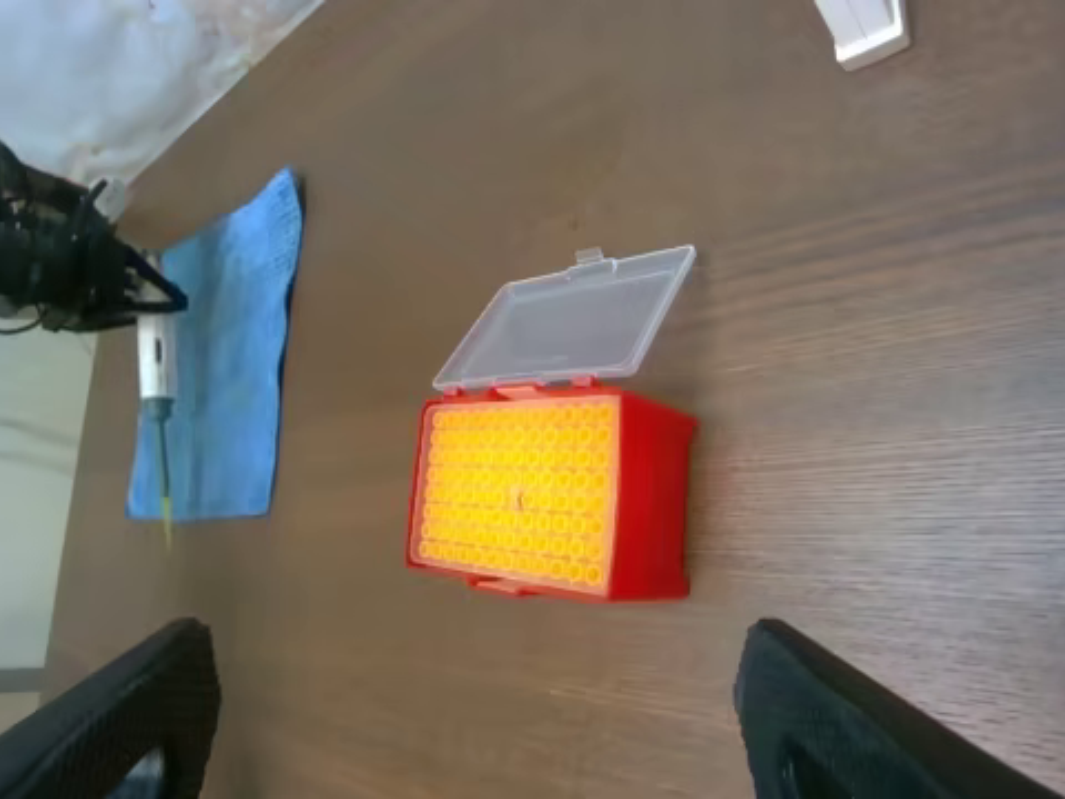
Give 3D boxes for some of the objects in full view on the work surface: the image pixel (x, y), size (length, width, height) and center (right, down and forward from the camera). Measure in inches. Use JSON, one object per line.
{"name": "red pipette tip box", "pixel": [533, 476], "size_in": [6.4, 4.8, 2.3], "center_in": [0.4, 0.2, 13.7]}

